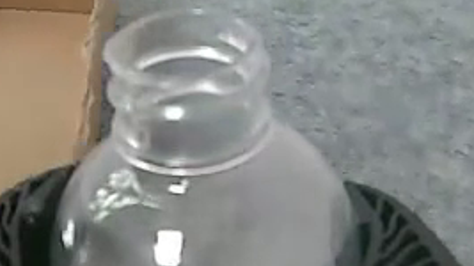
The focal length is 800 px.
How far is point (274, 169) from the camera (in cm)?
11.1
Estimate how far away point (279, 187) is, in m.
0.110
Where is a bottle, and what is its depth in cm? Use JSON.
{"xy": [206, 261], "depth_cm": 10.5}
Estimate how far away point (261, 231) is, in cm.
10.7
